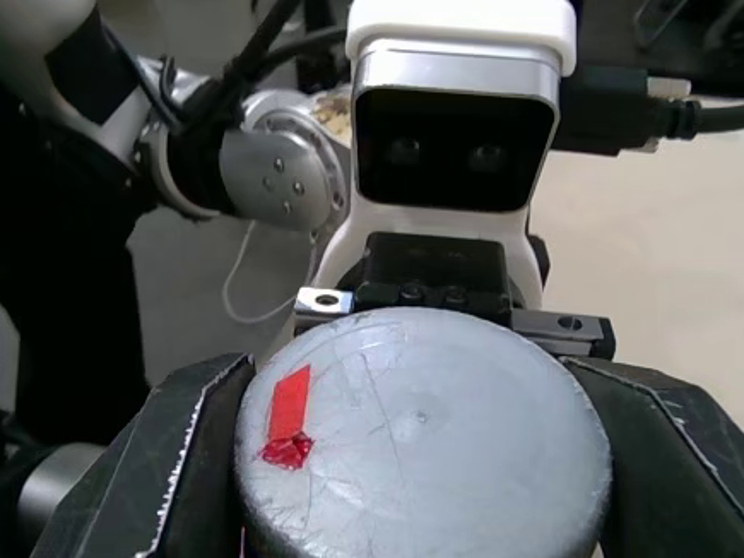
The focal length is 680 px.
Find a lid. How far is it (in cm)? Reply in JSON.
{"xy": [423, 466], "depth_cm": 7.8}
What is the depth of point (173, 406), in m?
0.076
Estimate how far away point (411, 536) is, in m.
0.071
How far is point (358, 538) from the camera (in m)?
0.071
